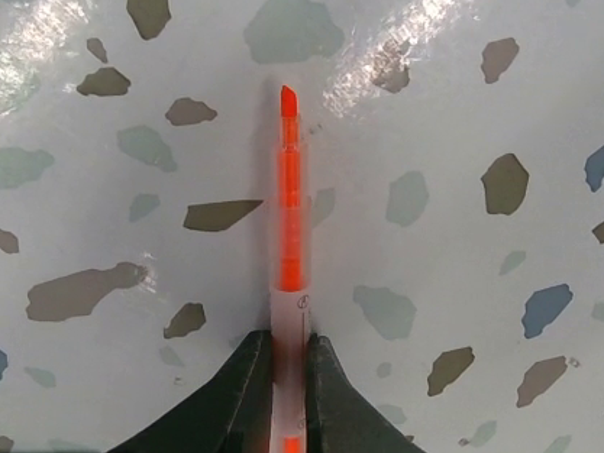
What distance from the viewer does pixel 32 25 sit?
0.11m

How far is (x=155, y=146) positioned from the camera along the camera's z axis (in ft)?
0.41

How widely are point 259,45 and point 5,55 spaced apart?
5.0cm

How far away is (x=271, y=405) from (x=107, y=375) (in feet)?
0.14

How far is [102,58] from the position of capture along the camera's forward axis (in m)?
0.12

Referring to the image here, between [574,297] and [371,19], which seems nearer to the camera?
[371,19]

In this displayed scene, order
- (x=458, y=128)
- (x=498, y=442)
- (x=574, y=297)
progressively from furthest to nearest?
(x=498, y=442)
(x=574, y=297)
(x=458, y=128)

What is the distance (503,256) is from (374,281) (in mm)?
35

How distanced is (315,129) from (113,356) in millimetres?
79

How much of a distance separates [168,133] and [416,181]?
0.191 ft

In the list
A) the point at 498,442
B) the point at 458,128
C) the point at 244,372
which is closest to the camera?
the point at 244,372

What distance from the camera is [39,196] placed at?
0.13m

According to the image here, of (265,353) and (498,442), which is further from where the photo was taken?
(498,442)

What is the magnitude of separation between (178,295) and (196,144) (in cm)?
4.0

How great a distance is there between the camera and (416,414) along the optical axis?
0.17m

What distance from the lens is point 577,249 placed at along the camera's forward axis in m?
0.15

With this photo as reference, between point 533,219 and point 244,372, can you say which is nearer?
point 244,372

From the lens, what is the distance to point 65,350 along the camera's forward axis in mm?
145

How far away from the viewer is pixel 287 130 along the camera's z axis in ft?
0.41

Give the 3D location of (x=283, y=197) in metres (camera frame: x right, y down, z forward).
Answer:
(-0.004, -0.007, 0.131)

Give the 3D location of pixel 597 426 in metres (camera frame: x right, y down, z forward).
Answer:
(0.098, 0.066, 0.180)

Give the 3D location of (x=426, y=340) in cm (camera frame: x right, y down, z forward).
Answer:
(3.5, 3.2, 15.6)

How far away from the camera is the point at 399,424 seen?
0.17 meters
